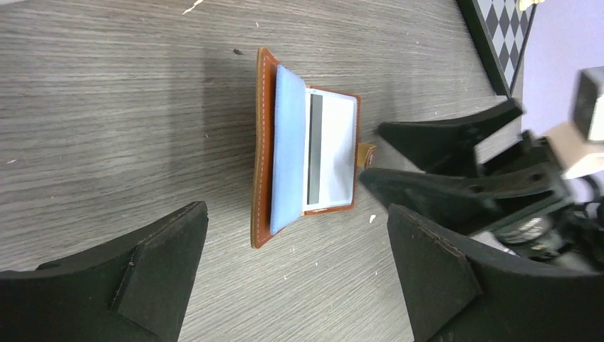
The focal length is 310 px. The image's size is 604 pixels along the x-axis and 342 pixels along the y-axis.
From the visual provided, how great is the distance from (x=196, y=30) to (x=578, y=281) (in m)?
0.202

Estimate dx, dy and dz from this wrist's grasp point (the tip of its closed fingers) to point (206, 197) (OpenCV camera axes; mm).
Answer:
(-58, -2, 48)

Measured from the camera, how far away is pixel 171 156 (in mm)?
181

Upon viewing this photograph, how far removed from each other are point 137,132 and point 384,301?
1.002 ft

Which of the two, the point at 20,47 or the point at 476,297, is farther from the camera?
the point at 20,47

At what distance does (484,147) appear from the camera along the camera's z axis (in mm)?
503

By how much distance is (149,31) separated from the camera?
168mm

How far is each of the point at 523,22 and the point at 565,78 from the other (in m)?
0.160

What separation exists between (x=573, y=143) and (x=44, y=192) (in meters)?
0.319

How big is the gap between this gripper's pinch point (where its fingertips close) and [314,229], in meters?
0.119

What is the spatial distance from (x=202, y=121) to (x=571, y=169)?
0.241 m

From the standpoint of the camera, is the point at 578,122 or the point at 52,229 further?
the point at 578,122

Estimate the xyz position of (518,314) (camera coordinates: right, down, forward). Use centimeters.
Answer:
(4.3, 2.8, 6.0)

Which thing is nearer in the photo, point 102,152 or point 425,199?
point 102,152

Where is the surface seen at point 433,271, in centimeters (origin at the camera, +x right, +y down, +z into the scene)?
(4.2, 3.2, 9.8)

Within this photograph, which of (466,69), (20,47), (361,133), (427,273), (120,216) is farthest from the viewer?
(466,69)

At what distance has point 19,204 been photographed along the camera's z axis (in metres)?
0.139

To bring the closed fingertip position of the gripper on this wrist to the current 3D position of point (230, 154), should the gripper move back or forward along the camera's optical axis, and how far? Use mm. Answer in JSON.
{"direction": "forward", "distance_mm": 57}

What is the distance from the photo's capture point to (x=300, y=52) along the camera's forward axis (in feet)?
0.781

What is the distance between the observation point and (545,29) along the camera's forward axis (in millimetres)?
594

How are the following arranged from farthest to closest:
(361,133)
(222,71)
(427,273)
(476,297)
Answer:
(361,133)
(222,71)
(427,273)
(476,297)

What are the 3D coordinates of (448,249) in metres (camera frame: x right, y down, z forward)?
(0.042, 0.022, 0.088)

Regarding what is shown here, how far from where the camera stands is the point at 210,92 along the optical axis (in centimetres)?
19.3

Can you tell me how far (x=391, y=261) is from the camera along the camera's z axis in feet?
1.140

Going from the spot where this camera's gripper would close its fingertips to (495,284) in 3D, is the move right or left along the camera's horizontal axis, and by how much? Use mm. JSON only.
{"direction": "right", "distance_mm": 46}

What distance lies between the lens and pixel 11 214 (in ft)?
0.450

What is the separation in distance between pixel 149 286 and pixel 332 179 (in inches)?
6.78
